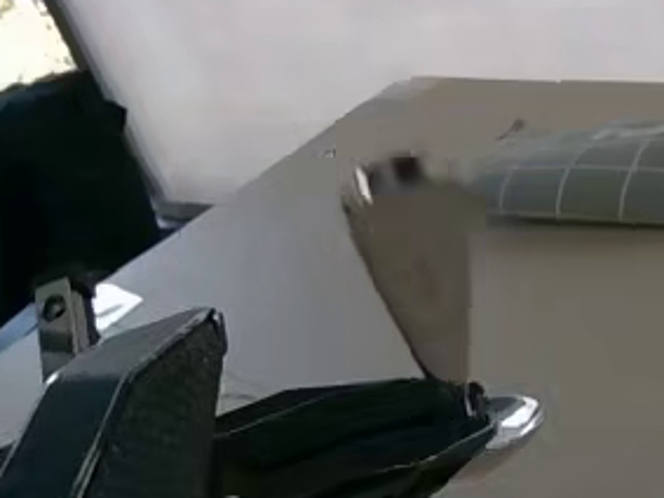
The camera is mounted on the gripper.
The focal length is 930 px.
pixel column 163, row 341 ↔ pixel column 83, row 421 distance (cm) = 1.8
pixel column 348, row 146 depth (cm) = 83.7
closer to viewer pixel column 554, row 170 vs pixel column 282, row 184 = pixel column 554, row 170
Distance (pixel column 348, row 146, pixel column 660, row 10) (cm) = 33.5
pixel column 282, row 184 distance from pixel column 554, row 170 (cm) = 31.8
